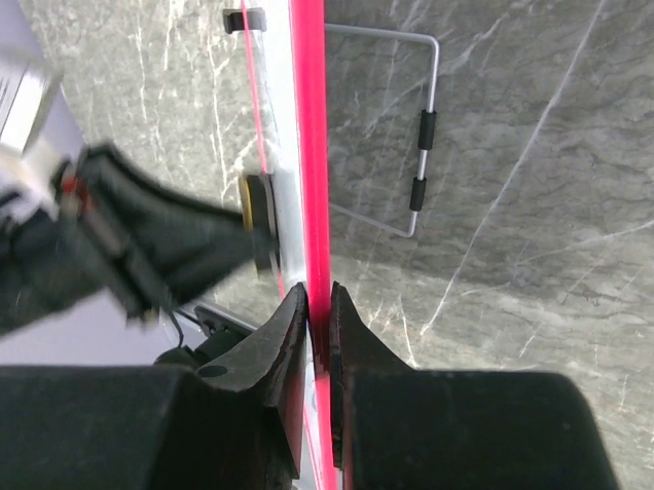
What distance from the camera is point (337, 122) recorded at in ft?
1.090

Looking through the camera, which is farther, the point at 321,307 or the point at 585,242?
the point at 585,242

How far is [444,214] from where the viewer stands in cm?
31.3

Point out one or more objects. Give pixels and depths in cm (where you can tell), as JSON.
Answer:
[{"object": "black clip", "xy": [239, 19]}, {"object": "sponge", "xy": [249, 202], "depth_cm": 27.0}, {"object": "bent wire stand", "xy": [425, 144]}]

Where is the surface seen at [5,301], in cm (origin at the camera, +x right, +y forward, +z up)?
(-17.3, 21.9, -3.0)

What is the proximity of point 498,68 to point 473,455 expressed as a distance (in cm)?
25.9

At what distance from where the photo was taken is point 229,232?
0.857 ft

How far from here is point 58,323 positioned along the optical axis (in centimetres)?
74.2

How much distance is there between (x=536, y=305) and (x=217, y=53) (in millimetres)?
354

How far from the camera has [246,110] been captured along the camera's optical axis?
0.392m

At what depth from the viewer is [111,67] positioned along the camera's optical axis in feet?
1.655

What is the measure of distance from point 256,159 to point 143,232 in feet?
0.678

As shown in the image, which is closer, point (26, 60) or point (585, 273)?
point (26, 60)

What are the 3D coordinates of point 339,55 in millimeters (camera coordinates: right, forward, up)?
(10, 300, 141)

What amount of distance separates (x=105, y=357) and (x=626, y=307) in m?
0.884

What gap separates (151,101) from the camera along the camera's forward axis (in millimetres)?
488

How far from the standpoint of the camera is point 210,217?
266mm

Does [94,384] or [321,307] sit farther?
[321,307]
